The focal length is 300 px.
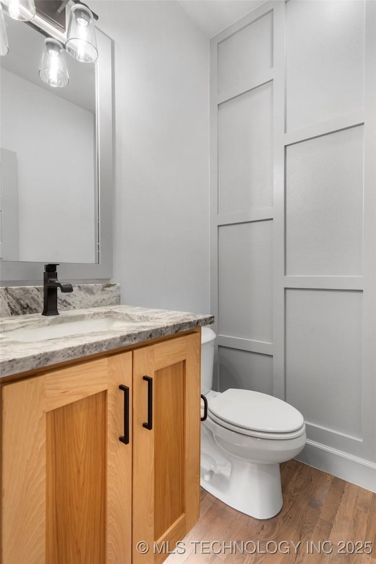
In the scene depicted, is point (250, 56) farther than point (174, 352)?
Yes

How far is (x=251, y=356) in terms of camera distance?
190 centimetres

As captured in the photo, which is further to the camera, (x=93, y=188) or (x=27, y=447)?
(x=93, y=188)

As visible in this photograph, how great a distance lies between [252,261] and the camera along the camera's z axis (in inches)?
73.9

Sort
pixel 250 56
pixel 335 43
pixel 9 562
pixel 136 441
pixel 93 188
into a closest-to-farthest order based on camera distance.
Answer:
pixel 9 562 < pixel 136 441 < pixel 93 188 < pixel 335 43 < pixel 250 56

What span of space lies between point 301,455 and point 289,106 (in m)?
1.95

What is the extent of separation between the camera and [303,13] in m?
1.63

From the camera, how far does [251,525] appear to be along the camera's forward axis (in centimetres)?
125

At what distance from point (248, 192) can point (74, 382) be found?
62.7 inches

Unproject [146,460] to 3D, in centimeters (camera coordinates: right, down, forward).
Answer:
(-11, 47, 79)

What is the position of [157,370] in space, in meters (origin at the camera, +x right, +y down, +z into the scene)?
(-0.08, 0.24, 0.82)

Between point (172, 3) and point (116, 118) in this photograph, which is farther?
point (172, 3)

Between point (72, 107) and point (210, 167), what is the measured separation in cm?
103

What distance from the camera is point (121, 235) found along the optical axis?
1432 mm

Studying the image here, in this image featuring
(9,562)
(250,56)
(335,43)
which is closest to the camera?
(9,562)

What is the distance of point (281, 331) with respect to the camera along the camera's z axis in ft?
5.70

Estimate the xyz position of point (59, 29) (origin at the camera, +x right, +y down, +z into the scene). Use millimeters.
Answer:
(-498, -978, 1165)

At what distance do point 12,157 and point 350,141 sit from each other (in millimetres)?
1513

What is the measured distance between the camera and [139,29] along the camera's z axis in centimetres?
150

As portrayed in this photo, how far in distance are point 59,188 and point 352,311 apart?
4.82 feet

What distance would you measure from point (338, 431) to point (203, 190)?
1598 mm

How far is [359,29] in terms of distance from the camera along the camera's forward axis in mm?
1466

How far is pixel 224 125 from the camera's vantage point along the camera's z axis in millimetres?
1978
